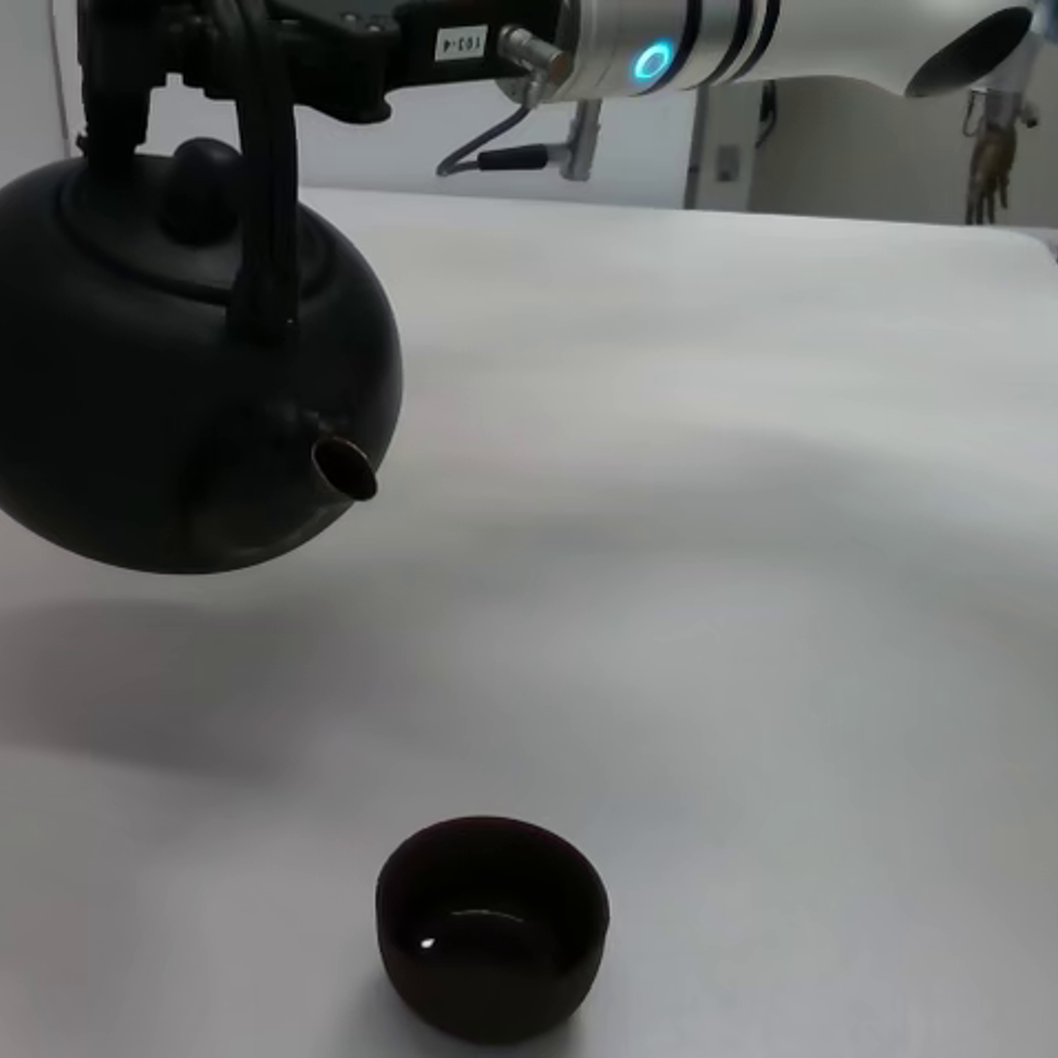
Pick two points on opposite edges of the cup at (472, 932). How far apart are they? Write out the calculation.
Actual size ≈ 5.0 cm
Edges: (376, 932), (606, 932)
Apparent size = 606 - 376 = 230 px
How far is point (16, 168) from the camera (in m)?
0.835
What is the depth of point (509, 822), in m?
0.316
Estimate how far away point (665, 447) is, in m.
0.550
